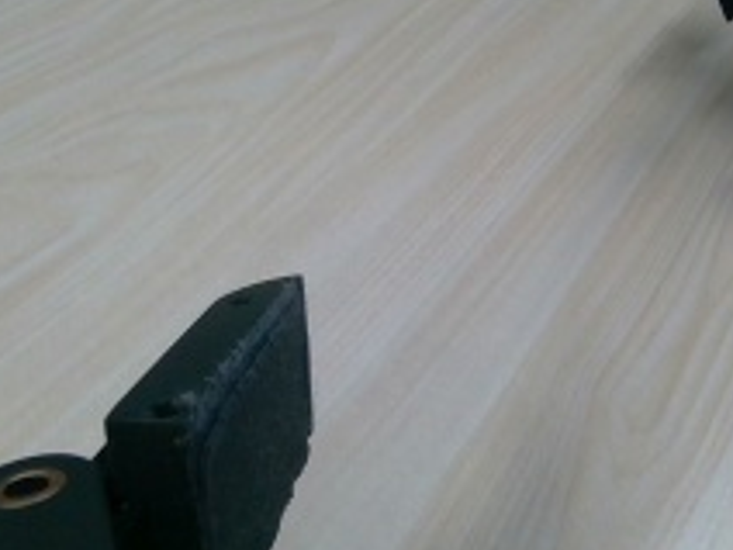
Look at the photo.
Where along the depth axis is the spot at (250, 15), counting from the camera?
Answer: Depth: 0.301 metres.
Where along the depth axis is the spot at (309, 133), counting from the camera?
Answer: Depth: 0.257 metres.
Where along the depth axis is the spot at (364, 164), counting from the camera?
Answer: Depth: 0.249 metres.
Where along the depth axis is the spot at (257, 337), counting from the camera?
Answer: Depth: 0.087 metres.
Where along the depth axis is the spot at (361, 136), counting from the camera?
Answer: Depth: 0.258 metres.
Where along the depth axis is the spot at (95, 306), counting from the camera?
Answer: Depth: 0.205 metres.
